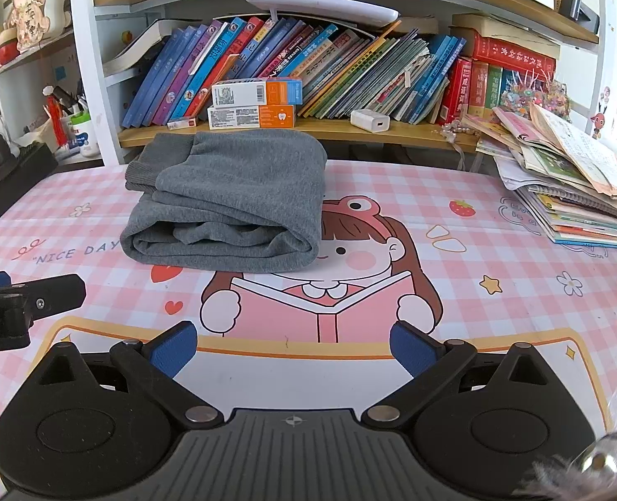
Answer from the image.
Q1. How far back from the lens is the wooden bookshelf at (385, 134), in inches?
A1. 18.1 inches

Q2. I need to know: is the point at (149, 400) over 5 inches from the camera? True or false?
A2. False

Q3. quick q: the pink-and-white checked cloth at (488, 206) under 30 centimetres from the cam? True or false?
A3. False

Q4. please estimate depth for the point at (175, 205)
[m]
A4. 0.257 metres

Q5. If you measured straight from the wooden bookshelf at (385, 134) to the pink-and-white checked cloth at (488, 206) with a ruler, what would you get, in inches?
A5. 7.7 inches

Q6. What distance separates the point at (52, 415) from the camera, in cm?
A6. 4.1 centimetres

